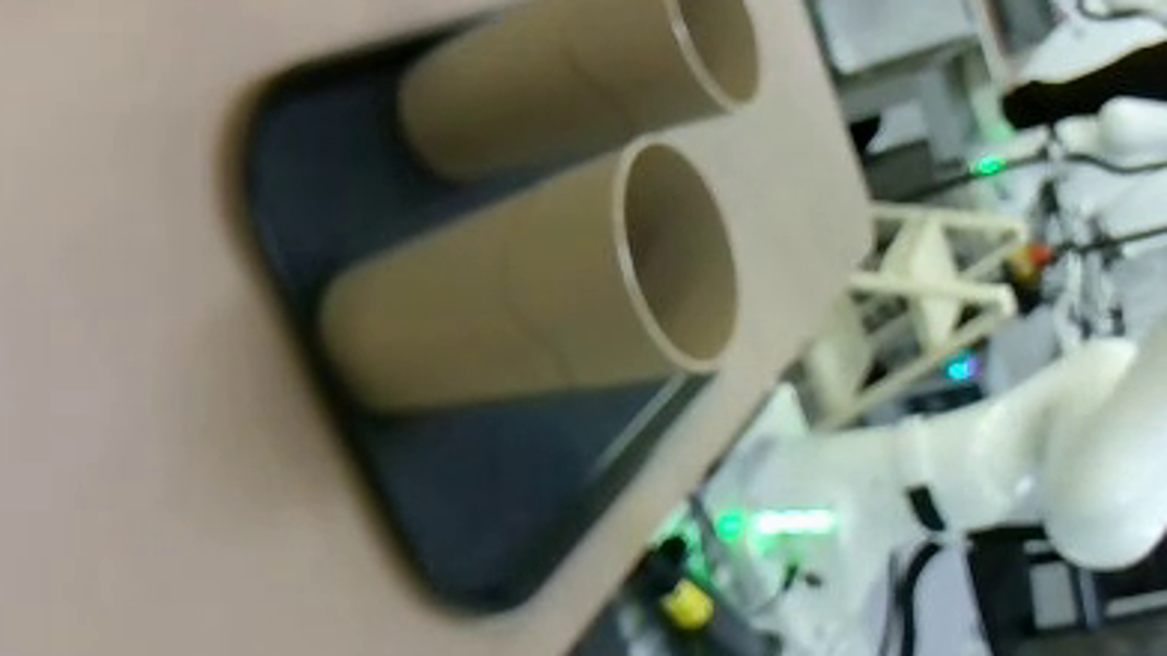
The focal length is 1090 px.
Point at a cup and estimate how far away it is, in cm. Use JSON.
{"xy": [637, 49], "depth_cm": 42.6}
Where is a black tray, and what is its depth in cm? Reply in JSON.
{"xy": [490, 490], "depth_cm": 50.9}
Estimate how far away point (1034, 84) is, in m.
2.250
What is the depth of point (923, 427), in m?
0.997
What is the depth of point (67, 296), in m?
0.328
